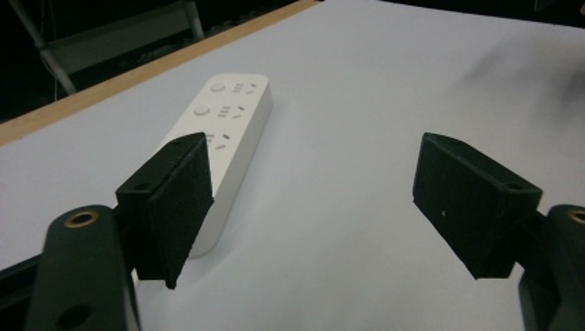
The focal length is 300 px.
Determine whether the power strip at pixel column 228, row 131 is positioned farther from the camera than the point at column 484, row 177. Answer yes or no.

yes

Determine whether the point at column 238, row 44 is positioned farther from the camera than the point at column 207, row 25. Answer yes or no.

no

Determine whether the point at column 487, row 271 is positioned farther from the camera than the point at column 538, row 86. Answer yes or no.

no

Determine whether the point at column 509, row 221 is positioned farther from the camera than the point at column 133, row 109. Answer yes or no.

no

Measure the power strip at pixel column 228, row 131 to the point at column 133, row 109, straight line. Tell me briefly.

Approximately 16.6 cm.

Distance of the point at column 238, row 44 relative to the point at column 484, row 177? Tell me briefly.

Looks like 46.2 cm.

